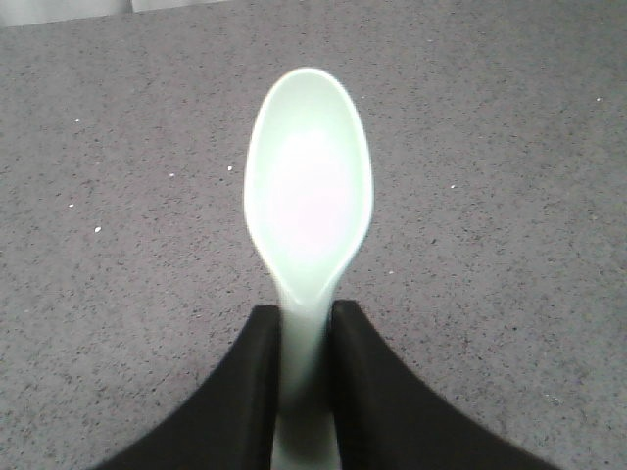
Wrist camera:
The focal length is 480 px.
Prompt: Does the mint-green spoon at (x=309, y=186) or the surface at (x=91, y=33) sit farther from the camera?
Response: the surface at (x=91, y=33)

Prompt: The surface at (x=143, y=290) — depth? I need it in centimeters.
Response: 40.4 centimeters

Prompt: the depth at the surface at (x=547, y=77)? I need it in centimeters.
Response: 56.3 centimeters

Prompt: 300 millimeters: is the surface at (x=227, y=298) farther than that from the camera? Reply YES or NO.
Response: YES

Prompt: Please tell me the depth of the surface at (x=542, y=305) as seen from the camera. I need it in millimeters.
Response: 411 millimeters

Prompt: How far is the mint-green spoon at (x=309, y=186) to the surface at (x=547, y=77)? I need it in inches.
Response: 21.4 inches

